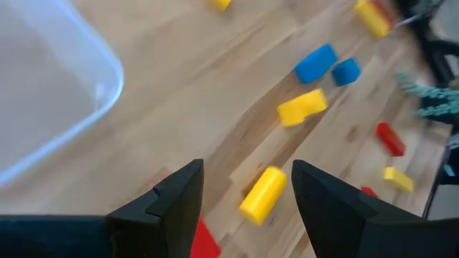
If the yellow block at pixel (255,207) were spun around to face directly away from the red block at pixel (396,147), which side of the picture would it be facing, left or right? left
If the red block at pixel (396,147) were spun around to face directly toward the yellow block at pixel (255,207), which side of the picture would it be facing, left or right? left
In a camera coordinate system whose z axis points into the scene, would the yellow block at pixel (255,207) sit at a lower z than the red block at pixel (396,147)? yes
